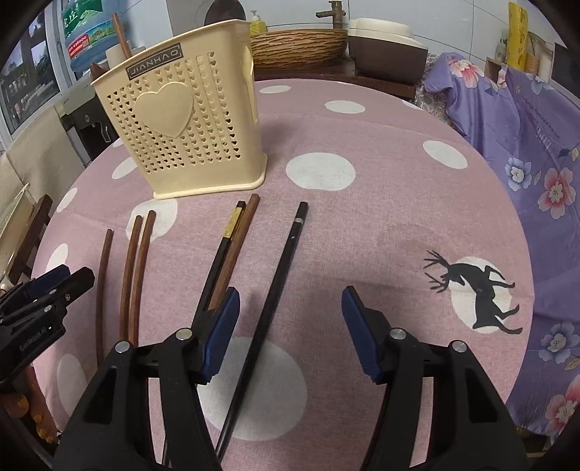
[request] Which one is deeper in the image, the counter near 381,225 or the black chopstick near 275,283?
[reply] the counter
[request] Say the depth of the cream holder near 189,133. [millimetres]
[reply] 160 mm
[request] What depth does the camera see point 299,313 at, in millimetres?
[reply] 135 mm
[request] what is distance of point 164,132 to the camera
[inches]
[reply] 6.1 in
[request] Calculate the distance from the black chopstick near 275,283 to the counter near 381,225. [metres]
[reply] 0.097 m
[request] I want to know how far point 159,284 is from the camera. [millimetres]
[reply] 154 mm
